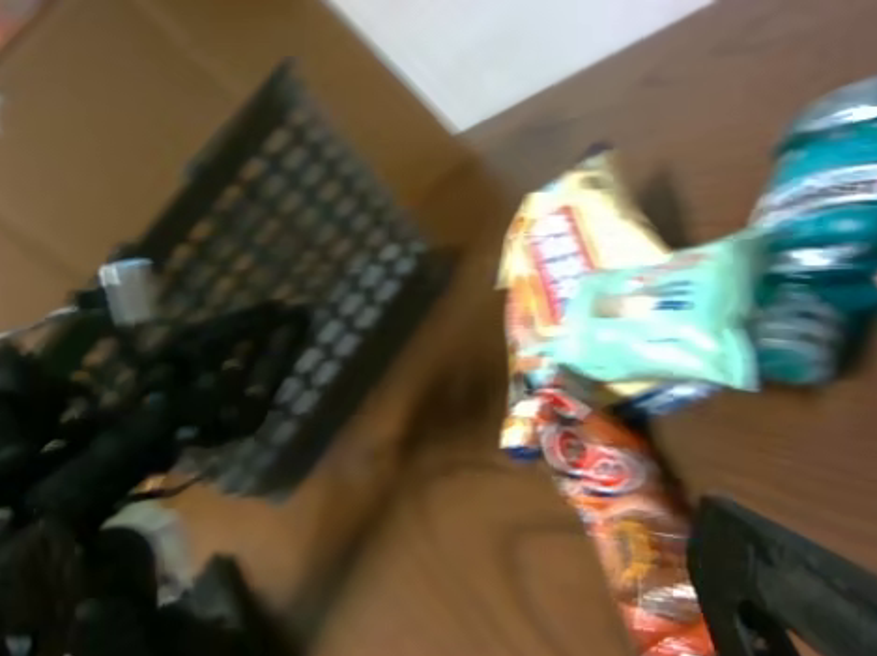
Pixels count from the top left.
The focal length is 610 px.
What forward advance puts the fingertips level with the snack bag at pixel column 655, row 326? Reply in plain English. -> Projected onto the approach axis, the distance from the fingertips to the snack bag at pixel column 655, row 326 comes to 183 mm.
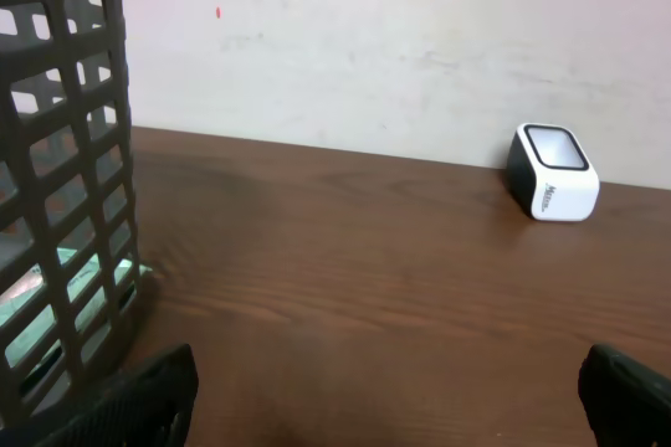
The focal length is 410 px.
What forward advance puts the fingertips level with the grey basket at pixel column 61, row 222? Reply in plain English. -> Projected onto the approach axis, the distance from the fingertips to the grey basket at pixel column 61, row 222 comes to 83 mm.
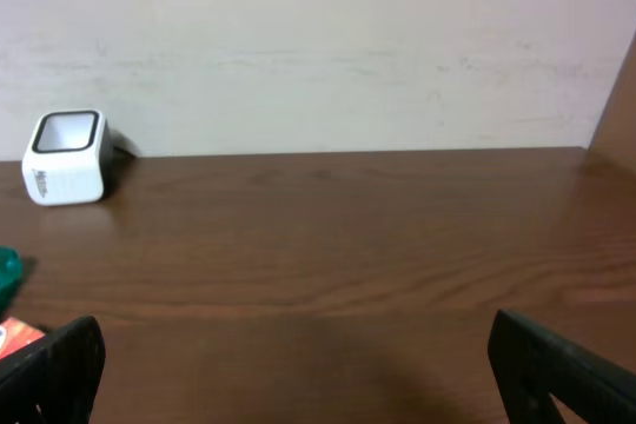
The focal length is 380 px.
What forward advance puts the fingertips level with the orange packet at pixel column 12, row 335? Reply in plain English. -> Projected onto the approach axis, the distance from the fingertips to the orange packet at pixel column 12, row 335 comes to 131 mm.
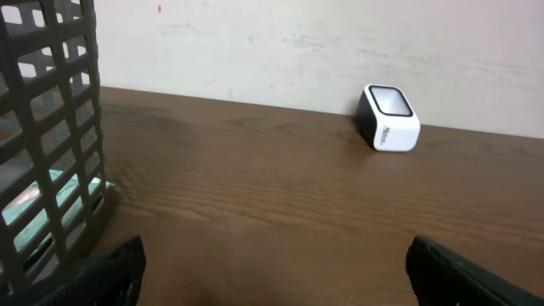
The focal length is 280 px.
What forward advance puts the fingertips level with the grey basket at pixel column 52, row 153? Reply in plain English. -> Projected onto the approach axis, the distance from the fingertips to the grey basket at pixel column 52, row 153 comes to 83 mm.
